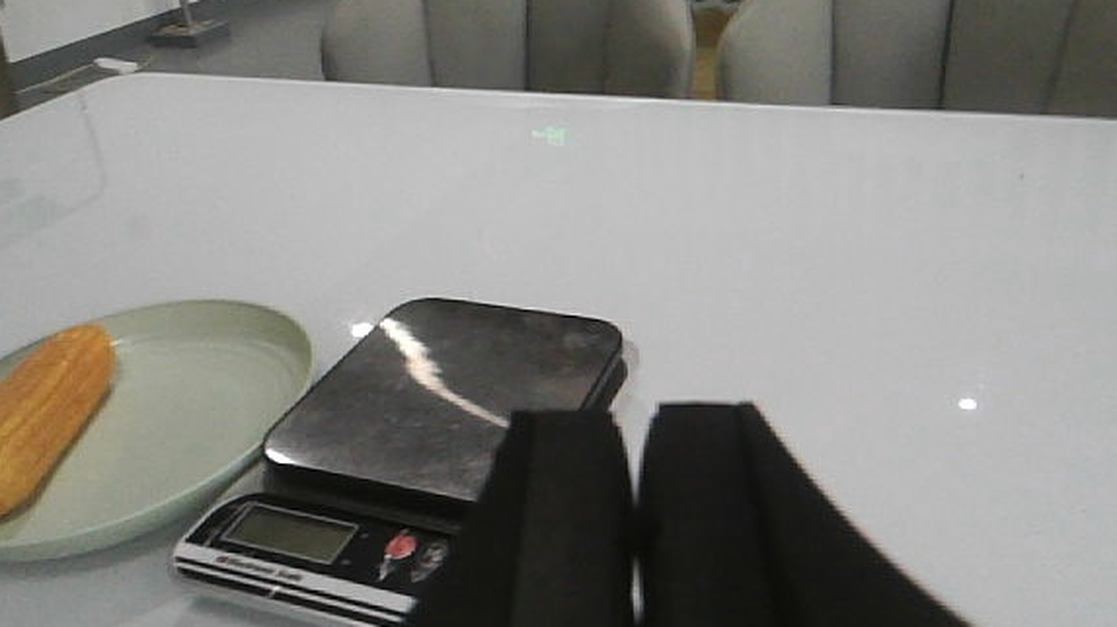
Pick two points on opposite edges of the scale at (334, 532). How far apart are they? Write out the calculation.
True size ~ 19.8 cm
Edge pixels: (259, 607), (539, 312)
Size in the image = sqrt((539 - 259)**2 + (607 - 312)**2) = 407 px
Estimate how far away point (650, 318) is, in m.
0.582
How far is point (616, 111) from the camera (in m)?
0.925
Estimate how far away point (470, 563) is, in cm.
8.3
